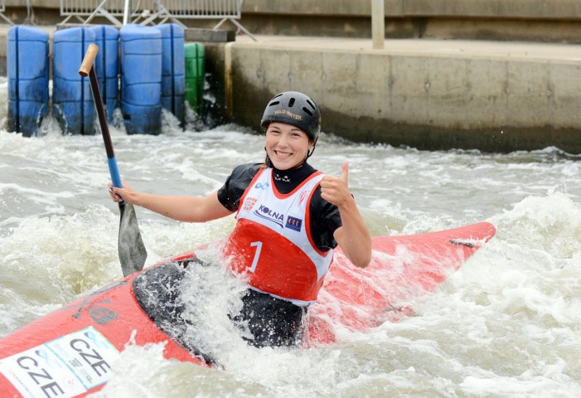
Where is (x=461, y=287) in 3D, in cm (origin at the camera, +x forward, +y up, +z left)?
(898, -45, -87)

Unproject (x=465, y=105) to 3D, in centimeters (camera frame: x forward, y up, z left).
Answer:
(1669, 88, -165)

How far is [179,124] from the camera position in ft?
64.4

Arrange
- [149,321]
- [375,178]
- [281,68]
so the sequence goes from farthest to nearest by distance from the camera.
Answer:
1. [281,68]
2. [375,178]
3. [149,321]

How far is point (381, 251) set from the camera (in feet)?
30.2

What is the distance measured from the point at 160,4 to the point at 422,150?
5298mm

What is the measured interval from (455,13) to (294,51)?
3860 millimetres

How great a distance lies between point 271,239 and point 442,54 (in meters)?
10.8

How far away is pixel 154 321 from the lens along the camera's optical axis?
634 cm

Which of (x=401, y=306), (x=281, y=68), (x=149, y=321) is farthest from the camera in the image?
(x=281, y=68)

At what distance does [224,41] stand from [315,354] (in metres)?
13.7

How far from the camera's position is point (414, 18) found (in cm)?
2278

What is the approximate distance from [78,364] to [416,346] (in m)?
2.05

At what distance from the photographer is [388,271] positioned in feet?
28.7

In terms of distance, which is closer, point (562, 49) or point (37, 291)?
point (37, 291)

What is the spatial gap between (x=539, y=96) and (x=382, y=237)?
6526mm

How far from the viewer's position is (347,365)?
686cm

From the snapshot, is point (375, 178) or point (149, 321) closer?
point (149, 321)

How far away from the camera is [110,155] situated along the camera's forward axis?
7.77 metres

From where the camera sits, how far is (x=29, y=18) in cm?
2758

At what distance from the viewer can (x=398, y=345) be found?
7.45 meters

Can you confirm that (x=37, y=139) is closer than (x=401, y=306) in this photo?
No

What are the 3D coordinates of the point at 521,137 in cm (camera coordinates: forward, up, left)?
(1628, 57, -212)
